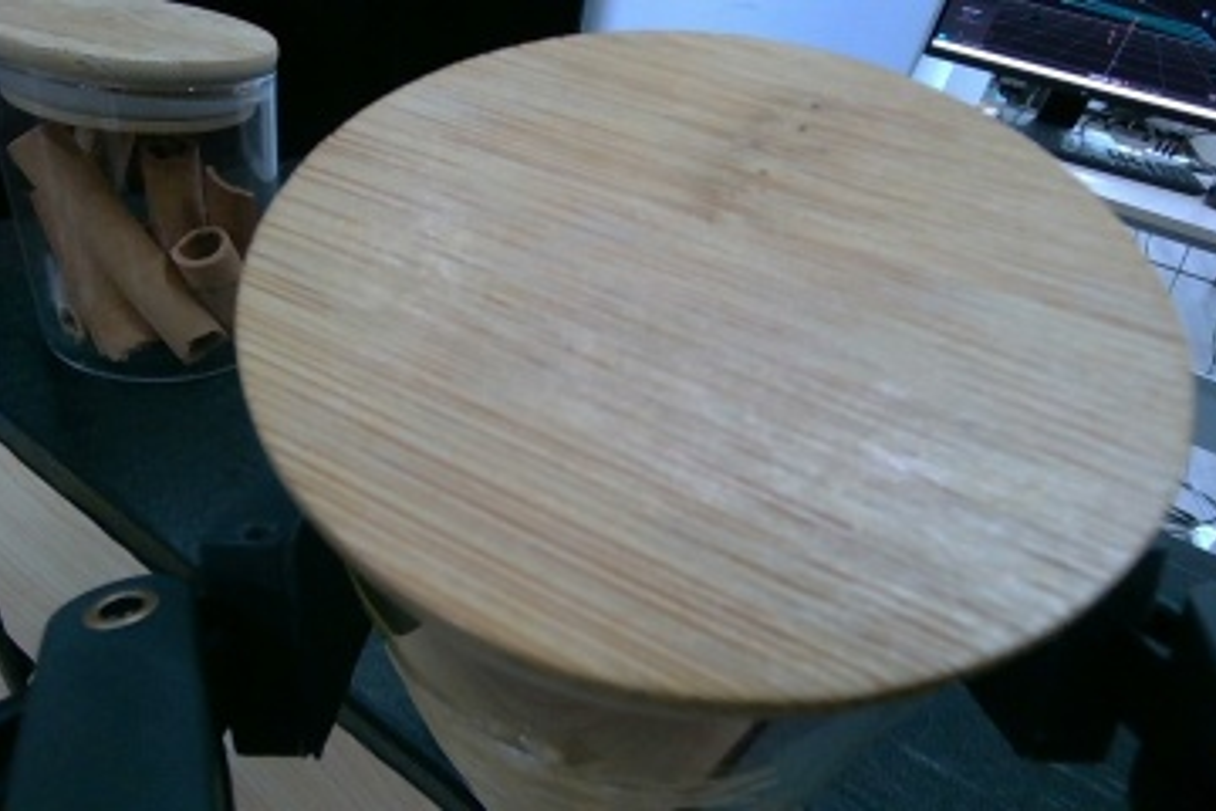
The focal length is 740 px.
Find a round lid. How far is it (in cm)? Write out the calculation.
Pixel: (721, 356)
Endpoints: (238, 332), (1190, 411)
Span in the image = √((1190 − 238)² + (411 − 332)²) = 955 px
Actual span ≈ 5.6 cm
Distance from the camera = focal length × actual span ÷ span in the image = 740 × 5.6 ÷ 955 = 4.3 cm
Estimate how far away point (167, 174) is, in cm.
18.0
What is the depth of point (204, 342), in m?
0.204
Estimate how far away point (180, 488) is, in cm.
17.2
